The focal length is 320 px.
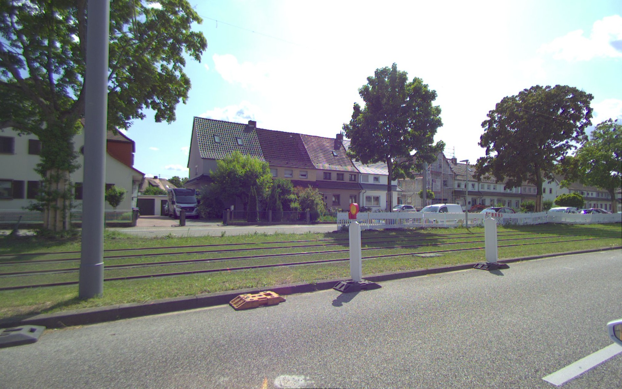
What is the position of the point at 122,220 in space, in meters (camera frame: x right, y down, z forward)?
(-11.66, 1.37, 19.46)

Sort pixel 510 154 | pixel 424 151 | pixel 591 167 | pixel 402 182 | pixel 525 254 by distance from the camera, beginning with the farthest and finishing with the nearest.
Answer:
pixel 402 182
pixel 591 167
pixel 510 154
pixel 424 151
pixel 525 254

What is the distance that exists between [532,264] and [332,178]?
3140 centimetres

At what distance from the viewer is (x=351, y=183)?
39791mm

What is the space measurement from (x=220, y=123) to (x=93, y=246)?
3350cm

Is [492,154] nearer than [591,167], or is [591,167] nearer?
[492,154]

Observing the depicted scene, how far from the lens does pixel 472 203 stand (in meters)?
42.6

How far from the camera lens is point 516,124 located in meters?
26.2

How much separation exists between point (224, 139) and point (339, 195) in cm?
1491

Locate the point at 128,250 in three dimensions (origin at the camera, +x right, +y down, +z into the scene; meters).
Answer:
(-5.58, 1.54, 9.61)

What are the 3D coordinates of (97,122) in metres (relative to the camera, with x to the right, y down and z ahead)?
(-3.17, -1.05, 4.67)

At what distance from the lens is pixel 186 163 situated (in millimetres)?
39323

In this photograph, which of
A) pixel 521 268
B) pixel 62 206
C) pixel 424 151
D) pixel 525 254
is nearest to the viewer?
pixel 521 268

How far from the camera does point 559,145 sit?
29.3 metres

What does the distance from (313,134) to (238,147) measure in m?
11.9

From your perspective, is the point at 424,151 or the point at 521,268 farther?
the point at 424,151

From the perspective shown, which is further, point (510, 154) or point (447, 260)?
point (510, 154)

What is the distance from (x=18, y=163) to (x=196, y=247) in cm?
2021

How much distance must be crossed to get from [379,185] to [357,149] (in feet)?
73.2

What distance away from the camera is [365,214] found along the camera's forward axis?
18.3 m

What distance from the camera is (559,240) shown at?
43.4 feet

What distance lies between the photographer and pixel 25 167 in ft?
71.5

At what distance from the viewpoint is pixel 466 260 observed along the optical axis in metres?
8.02
